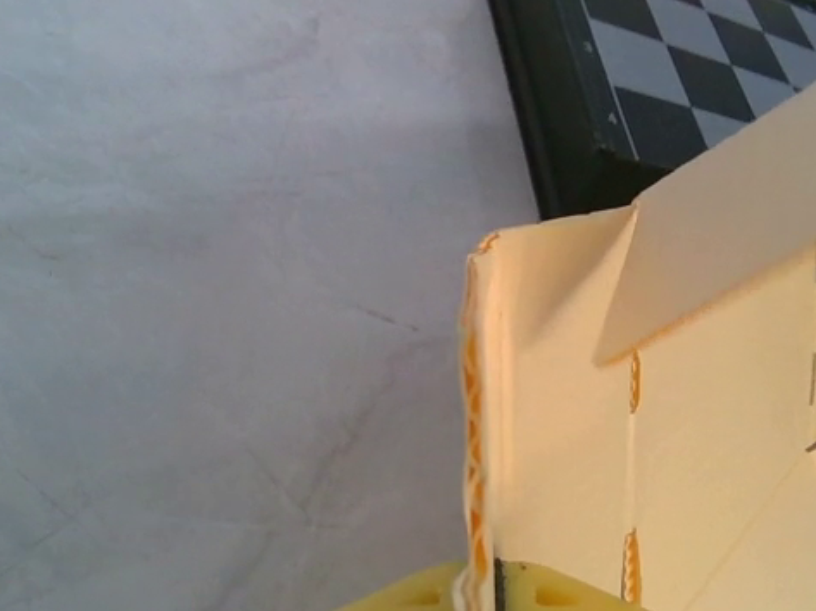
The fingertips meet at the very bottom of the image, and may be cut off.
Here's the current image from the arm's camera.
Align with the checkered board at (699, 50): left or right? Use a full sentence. For alignment with the checkered board, the direction of travel is right.
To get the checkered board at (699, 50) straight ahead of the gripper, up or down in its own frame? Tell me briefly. Go up.
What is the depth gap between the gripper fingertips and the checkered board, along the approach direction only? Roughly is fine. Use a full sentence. In the gripper's forward direction, the gap from the tips to the checkered board measures 268 millimeters.
